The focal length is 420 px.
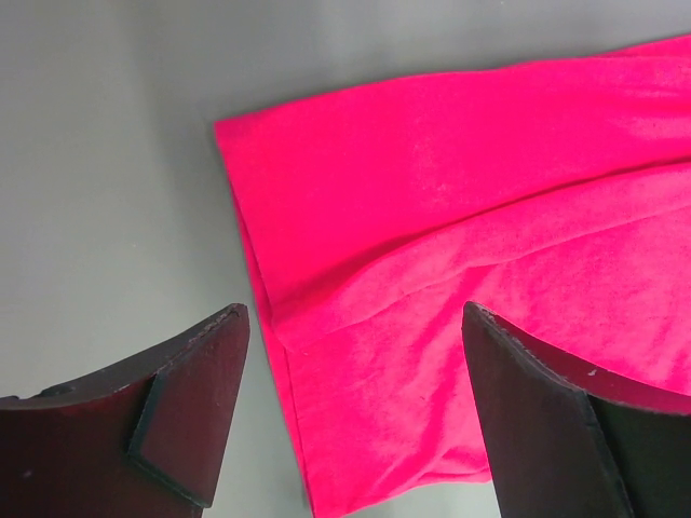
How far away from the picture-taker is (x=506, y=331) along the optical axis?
4.40 inches

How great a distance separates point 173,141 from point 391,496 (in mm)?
291

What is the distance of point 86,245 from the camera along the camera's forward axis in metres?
0.250

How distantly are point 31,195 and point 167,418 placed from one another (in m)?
0.220

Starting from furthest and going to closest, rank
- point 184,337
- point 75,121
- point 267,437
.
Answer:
point 267,437
point 75,121
point 184,337

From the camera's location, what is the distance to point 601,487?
0.066 m

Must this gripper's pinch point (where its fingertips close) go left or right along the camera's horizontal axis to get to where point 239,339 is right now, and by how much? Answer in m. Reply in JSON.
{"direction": "left", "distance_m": 0.037}

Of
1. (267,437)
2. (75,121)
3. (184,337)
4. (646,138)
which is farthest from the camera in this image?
(267,437)

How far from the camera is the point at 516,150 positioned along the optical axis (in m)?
0.251

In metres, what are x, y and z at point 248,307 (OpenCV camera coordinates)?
(-0.066, 0.030, 0.271)

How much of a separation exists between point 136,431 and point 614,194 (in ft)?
0.939

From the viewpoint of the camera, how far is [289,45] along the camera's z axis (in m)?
0.229

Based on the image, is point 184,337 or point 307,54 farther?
point 307,54

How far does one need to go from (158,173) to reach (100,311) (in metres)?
0.097

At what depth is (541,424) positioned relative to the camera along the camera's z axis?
85 mm

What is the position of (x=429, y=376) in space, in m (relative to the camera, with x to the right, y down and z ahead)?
(0.055, 0.081, 0.295)

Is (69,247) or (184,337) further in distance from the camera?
(69,247)

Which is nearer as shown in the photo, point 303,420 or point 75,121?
point 75,121

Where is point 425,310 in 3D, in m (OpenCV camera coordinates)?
(0.049, 0.033, 0.279)

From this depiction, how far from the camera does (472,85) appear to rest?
9.38 inches

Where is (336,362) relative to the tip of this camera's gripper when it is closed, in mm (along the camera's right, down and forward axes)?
(-11, 50, 134)

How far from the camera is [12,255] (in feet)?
0.811

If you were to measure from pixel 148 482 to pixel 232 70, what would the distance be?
211mm

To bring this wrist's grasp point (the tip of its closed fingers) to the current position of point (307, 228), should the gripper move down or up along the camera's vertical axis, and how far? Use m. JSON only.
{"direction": "up", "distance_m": 0.038}

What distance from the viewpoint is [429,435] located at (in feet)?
1.008

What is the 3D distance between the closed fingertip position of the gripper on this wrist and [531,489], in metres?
0.077

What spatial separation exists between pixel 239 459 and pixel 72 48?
0.278 meters
